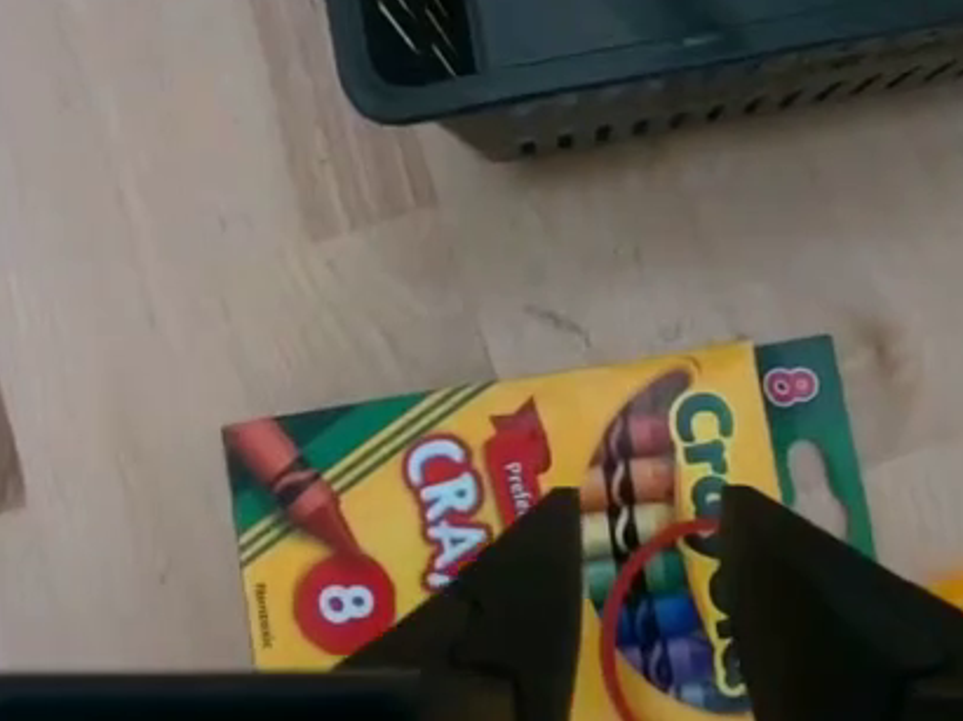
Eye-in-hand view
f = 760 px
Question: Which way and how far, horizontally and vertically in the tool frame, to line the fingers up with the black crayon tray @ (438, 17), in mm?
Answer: left by 36 mm, up by 70 mm

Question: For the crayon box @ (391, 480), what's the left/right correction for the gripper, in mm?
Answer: left by 45 mm

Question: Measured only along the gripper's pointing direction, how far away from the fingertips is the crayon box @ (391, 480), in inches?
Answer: 1.2 in

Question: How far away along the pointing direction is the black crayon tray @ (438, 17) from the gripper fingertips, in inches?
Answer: 2.3 in

